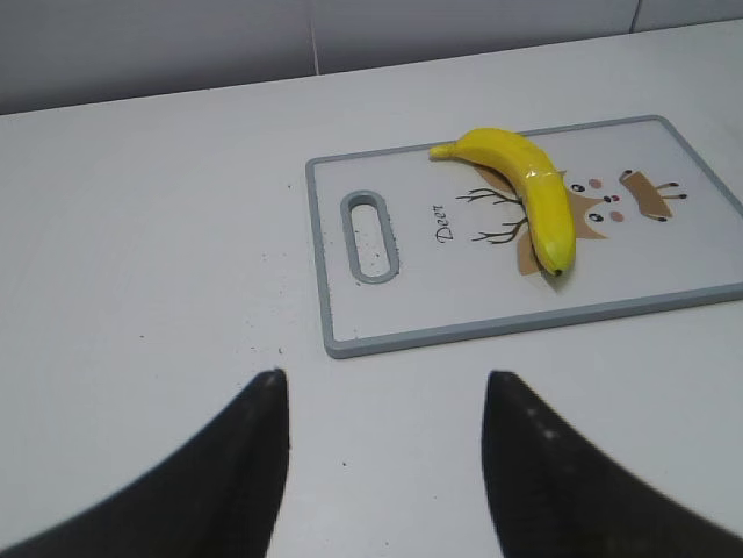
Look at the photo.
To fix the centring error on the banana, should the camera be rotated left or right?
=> right
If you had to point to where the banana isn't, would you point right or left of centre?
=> left
